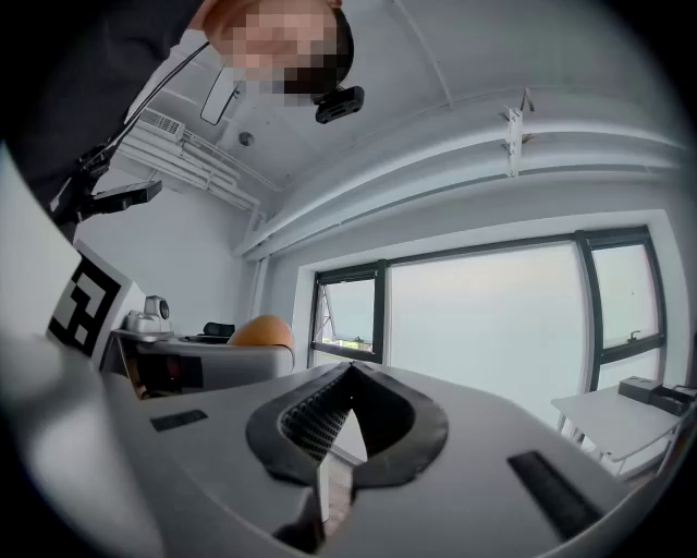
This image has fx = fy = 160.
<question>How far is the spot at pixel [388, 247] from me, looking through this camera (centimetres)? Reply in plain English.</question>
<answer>From where the picture was taken, the spot at pixel [388, 247] is about 122.2 cm away.</answer>
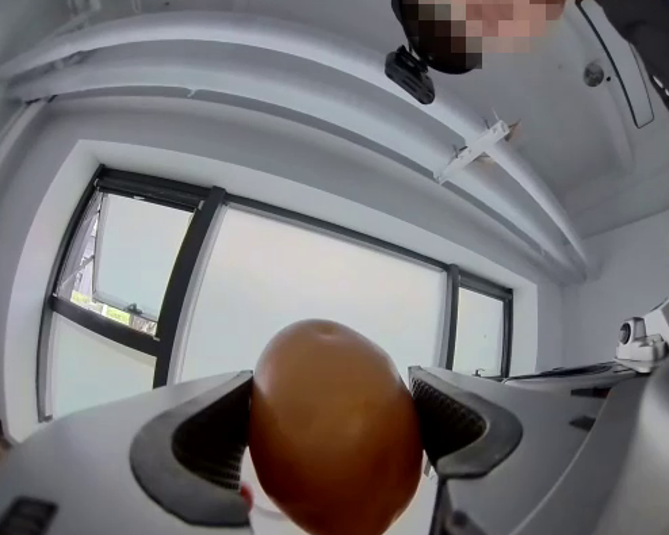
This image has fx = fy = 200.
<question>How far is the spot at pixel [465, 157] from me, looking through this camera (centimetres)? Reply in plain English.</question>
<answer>From where the picture was taken, the spot at pixel [465, 157] is about 74.6 cm away.</answer>
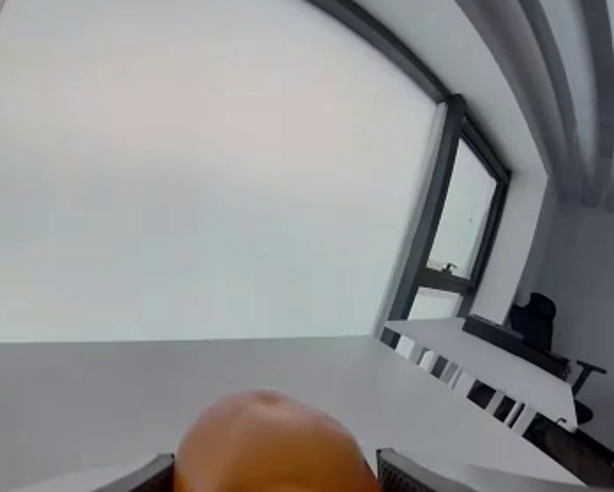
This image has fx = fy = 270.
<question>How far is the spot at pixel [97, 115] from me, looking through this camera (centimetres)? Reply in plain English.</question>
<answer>From where the picture was taken, the spot at pixel [97, 115] is about 52.3 cm away.</answer>
